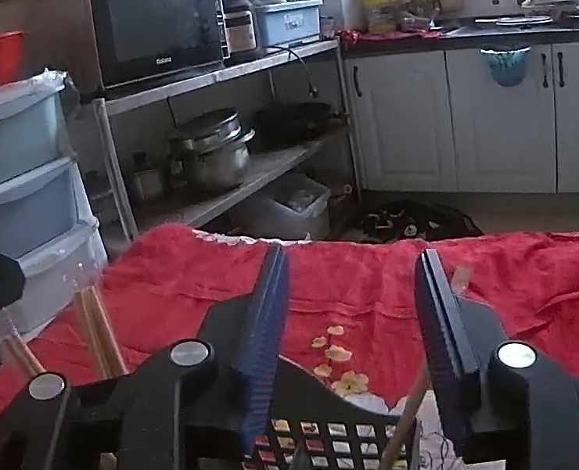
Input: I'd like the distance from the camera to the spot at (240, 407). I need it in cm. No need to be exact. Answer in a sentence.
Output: The spot at (240, 407) appears at a camera distance of 8 cm.
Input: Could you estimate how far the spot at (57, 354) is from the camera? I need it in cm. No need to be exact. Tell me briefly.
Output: The depth of the spot at (57, 354) is 51 cm.
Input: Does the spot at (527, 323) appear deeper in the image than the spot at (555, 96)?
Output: No.
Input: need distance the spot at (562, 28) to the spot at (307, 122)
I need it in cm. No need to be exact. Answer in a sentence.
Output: The distance from the spot at (562, 28) to the spot at (307, 122) is 103 cm.
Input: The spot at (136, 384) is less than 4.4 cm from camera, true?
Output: No.
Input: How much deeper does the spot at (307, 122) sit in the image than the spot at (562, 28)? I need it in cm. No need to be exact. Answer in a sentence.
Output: Behind the spot at (562, 28), at a greater camera distance, sits the spot at (307, 122), by 42 cm.
